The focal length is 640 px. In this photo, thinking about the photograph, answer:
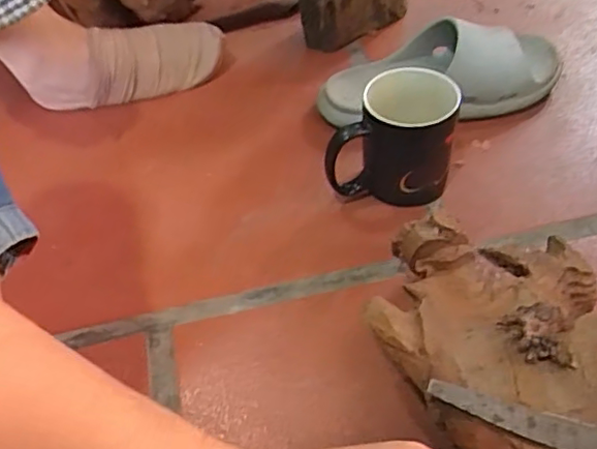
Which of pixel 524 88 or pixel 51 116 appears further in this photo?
pixel 51 116

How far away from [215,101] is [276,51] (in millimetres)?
110

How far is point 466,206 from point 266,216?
0.18 meters

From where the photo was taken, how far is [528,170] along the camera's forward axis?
1.946ft

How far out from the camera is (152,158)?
650mm

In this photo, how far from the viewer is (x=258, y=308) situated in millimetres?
530

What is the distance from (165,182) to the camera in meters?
0.63

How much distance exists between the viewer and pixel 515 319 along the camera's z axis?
379mm

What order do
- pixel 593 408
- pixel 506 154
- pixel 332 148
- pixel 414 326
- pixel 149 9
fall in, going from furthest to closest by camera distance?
pixel 149 9, pixel 506 154, pixel 332 148, pixel 414 326, pixel 593 408

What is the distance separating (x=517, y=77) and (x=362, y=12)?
197 mm

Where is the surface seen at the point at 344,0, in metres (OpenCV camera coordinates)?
(0.050, -0.244, 0.703)

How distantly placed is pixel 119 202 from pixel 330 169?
20.8 cm

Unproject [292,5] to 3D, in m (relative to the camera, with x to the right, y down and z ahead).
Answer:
(-0.007, -0.270, 0.797)

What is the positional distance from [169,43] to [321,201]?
279 mm

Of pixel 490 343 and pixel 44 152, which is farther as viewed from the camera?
pixel 44 152

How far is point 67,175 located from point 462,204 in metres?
0.38

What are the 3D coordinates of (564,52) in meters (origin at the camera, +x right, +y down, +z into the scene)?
(0.281, -0.182, 0.684)

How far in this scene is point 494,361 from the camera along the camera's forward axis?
14.97 inches

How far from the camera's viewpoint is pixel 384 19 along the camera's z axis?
2.477 ft

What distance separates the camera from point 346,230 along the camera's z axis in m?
0.57

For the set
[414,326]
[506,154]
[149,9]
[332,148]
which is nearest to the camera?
[414,326]

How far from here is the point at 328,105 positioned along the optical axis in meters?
0.65

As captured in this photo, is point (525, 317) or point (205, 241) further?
point (205, 241)
